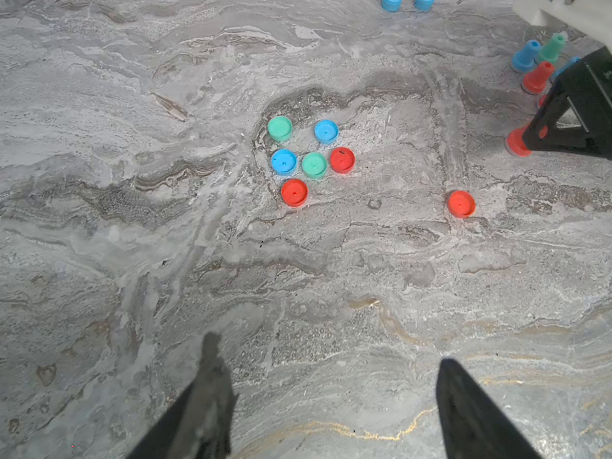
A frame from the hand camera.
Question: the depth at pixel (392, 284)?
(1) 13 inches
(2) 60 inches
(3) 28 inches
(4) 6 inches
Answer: 1

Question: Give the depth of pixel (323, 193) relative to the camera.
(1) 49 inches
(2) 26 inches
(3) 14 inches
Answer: 3

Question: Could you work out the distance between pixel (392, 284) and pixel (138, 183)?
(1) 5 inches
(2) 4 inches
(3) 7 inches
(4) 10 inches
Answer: 4

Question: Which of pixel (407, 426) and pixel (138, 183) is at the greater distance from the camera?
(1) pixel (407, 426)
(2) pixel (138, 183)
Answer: 2

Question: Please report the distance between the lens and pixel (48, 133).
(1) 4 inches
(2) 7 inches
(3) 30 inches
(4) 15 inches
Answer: 4

